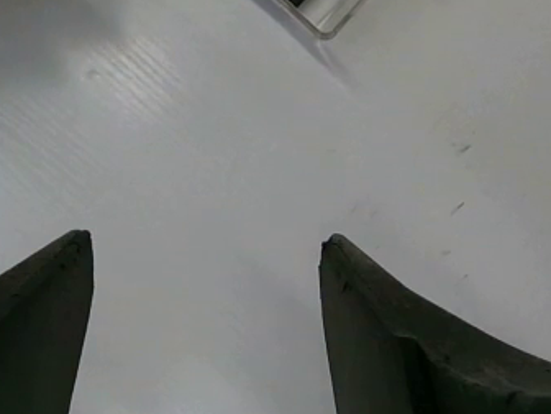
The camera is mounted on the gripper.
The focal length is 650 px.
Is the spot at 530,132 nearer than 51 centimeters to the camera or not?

yes

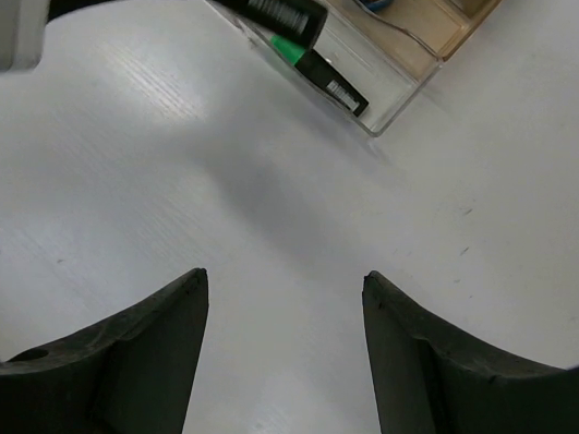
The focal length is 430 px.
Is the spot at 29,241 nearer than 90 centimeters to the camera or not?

yes

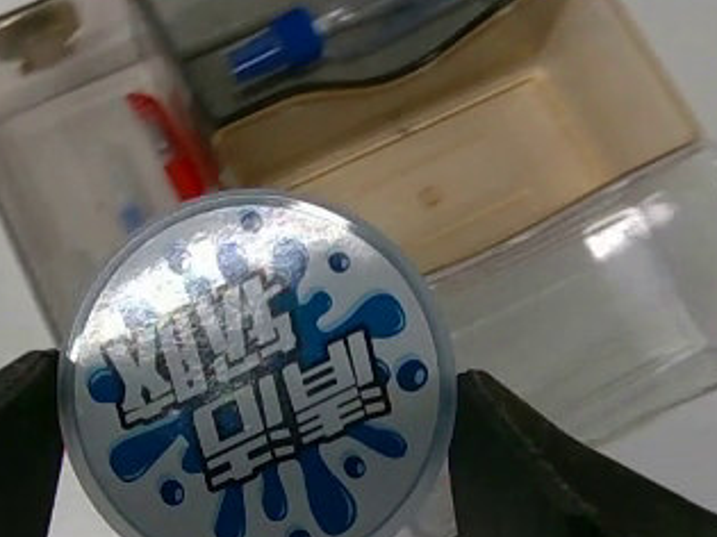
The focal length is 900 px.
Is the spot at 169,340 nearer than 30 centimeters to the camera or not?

yes

